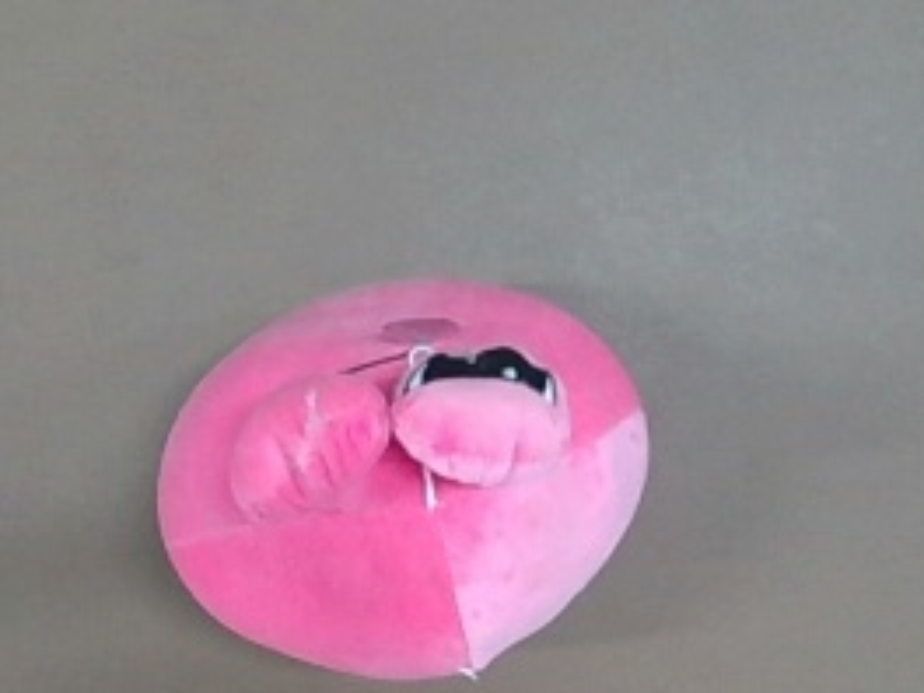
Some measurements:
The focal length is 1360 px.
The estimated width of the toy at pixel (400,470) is 18.0 centimetres.
